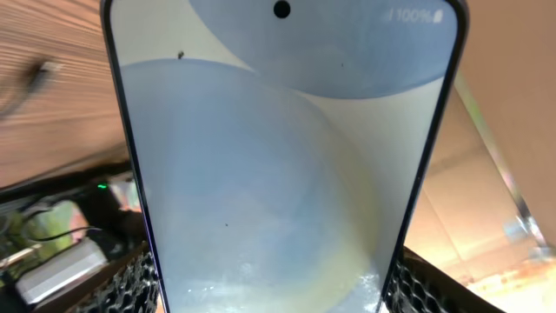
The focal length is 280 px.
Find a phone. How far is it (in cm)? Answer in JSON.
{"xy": [282, 92], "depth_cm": 6.4}
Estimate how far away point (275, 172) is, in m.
0.073
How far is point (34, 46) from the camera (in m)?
0.174
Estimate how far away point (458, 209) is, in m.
0.890
